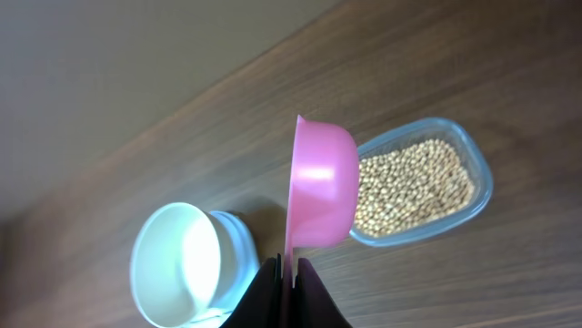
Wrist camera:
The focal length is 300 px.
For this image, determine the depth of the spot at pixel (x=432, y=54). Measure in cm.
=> Roughly 41.8 cm.
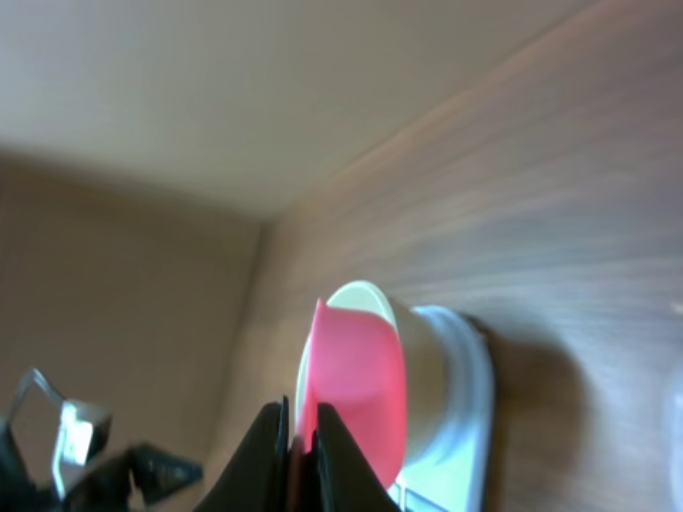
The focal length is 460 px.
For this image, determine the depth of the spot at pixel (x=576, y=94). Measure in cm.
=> Roughly 38.8 cm.
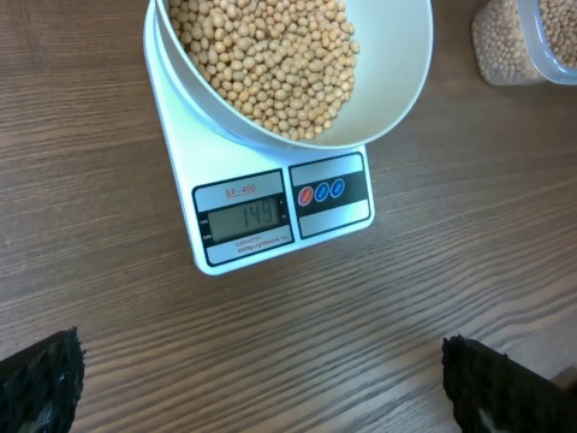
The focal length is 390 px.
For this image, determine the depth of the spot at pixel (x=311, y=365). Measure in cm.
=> Roughly 30.7 cm.
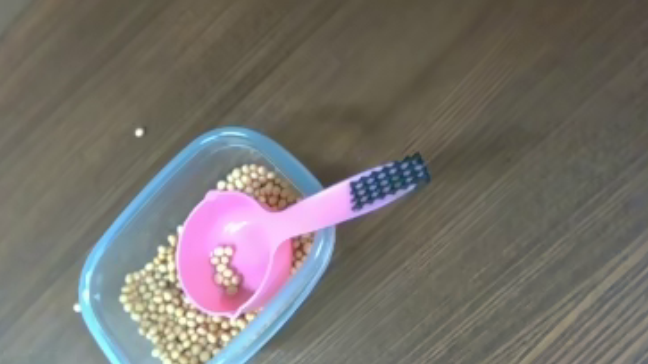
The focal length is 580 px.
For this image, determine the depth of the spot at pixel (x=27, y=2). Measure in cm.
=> Roughly 53.0 cm.
